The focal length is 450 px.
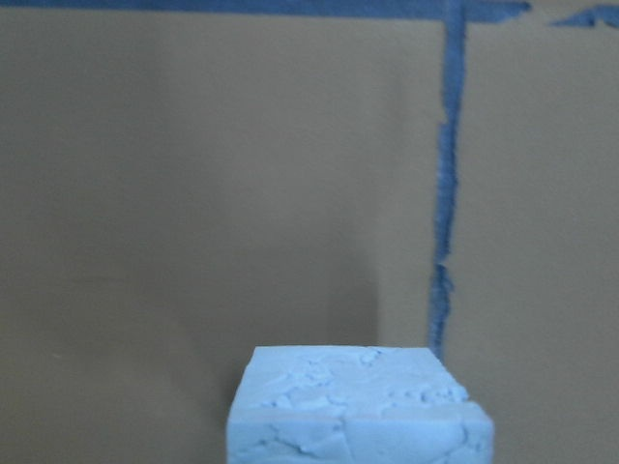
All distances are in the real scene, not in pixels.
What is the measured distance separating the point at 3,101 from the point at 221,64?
89mm

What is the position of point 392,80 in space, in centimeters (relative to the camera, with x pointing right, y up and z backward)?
(3.4, 6.4, -18.6)

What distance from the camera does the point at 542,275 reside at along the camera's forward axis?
19.5 centimetres

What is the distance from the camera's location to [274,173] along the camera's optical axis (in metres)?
0.187

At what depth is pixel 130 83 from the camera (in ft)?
0.600

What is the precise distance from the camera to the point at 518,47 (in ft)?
0.615

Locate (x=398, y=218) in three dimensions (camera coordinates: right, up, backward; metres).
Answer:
(0.038, 0.007, -0.191)

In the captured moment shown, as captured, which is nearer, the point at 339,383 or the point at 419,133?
the point at 339,383

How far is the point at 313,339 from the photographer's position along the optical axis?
0.632 ft

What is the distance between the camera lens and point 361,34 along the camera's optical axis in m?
0.185

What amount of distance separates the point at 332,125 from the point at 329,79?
0.061 feet

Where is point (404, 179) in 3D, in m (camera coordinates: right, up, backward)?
(0.040, 0.023, -0.190)

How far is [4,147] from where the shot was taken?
0.600 ft

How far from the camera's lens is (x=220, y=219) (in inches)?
7.40

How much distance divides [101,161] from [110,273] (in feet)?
0.152

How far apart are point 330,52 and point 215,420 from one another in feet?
0.532

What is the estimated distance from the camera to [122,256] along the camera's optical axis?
188 millimetres

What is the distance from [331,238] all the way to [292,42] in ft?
0.270

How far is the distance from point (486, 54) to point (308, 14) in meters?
0.076

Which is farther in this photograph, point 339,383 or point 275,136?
point 275,136

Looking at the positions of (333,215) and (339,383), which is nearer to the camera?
(339,383)
